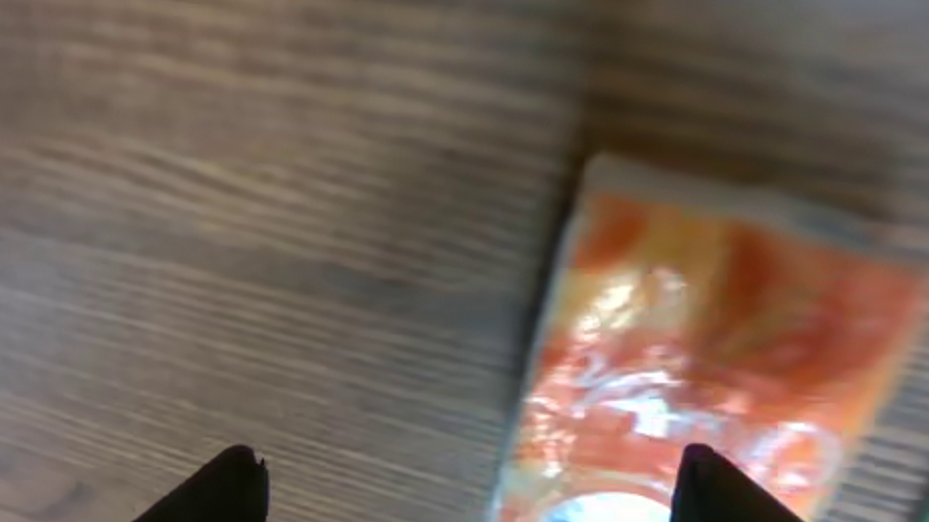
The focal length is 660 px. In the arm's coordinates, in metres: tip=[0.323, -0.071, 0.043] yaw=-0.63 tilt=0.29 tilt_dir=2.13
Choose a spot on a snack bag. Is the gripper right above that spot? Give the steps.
Snack bag: at (730, 323)
Where the gripper would land: (513, 335)
Error right in the image ≈ 0.040 m
Error up in the image ≈ 0.014 m
Image right, in the arm's axes = (cos(yaw), sin(yaw)) = (cos(-0.63), sin(-0.63)) = (0.808, -0.589)
Image up, in the arm's axes = (-sin(yaw), cos(yaw)) = (0.589, 0.808)
Move = error right × image right + error up × image up = 0.040 × (0.808, -0.589) + 0.014 × (0.589, 0.808) = (0.041, -0.012) m
Target = tip + move = (0.323, -0.071) + (0.041, -0.012) = (0.364, -0.083) m
Length of the move = √(0.041² + (-0.012)²) = 0.043 m
Lined up (within 0.02 m)? 0.043 ≥ 0.02, so no
